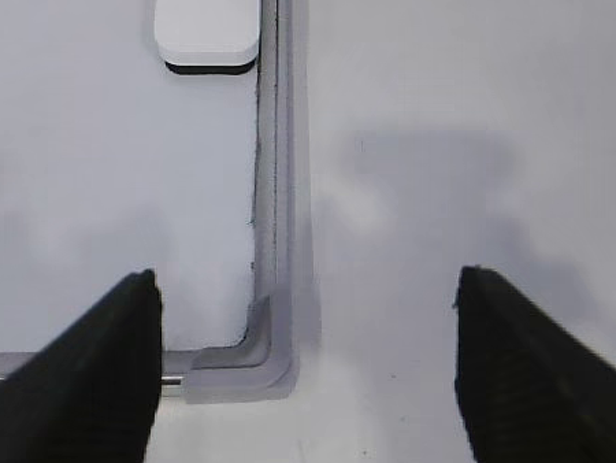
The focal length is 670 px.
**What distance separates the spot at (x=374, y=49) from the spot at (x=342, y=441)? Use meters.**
0.236 meters

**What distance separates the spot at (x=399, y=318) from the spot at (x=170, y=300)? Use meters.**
0.107 meters

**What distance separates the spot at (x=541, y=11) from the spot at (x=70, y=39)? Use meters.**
0.304 meters

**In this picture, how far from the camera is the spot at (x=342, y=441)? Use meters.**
0.294 meters

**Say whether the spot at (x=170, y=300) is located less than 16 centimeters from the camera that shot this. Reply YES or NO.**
NO

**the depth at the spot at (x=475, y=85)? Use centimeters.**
40.2 centimeters

